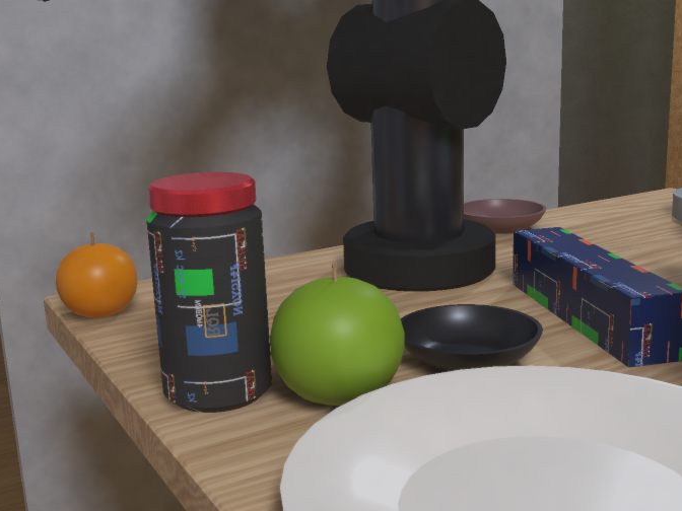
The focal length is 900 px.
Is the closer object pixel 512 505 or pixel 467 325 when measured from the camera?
pixel 512 505

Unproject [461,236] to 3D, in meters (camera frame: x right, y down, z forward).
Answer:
(0.102, -0.016, 0.762)

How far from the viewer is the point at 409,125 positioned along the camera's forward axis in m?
0.72

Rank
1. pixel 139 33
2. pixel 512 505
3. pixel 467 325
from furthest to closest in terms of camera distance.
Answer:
pixel 139 33 → pixel 467 325 → pixel 512 505

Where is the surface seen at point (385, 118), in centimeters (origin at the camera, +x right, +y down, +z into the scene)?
(3.6, -11.2, 73.3)

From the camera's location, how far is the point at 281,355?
1.657ft

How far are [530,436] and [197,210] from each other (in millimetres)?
214

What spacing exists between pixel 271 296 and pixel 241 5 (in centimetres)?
41.8

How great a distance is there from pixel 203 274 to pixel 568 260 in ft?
0.91

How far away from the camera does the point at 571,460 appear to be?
44.4 centimetres

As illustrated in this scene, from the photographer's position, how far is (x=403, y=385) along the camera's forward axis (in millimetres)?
496

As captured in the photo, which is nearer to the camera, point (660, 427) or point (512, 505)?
point (512, 505)

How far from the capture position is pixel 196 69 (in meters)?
1.00

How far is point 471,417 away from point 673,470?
0.345 ft

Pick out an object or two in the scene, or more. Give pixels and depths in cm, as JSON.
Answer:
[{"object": "jar", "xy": [209, 290], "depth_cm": 49.9}, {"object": "bowl", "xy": [504, 211], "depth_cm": 95.9}, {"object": "box", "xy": [603, 296], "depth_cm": 58.7}]

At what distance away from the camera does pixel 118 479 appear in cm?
105.6

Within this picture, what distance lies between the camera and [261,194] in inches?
42.07

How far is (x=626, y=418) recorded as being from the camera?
47.1 cm
